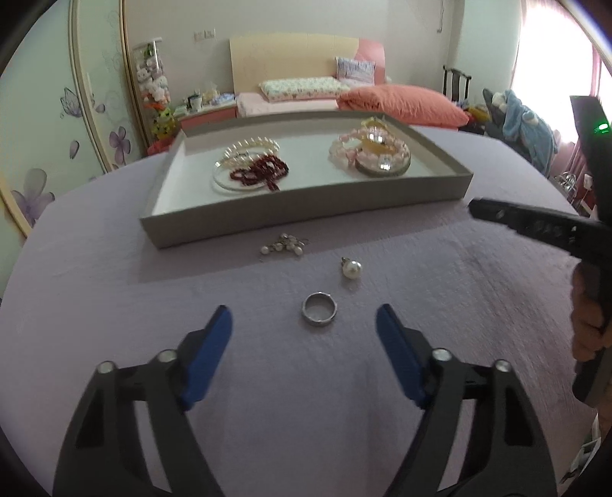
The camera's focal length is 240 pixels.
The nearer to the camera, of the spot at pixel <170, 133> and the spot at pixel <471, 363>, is the spot at pixel <471, 363>.
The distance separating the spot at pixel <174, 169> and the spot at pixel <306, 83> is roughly 1.8m.
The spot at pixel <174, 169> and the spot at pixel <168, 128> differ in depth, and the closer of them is the spot at pixel <174, 169>.
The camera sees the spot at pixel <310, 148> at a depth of 0.3m.
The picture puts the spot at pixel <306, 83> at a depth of 1.5m.
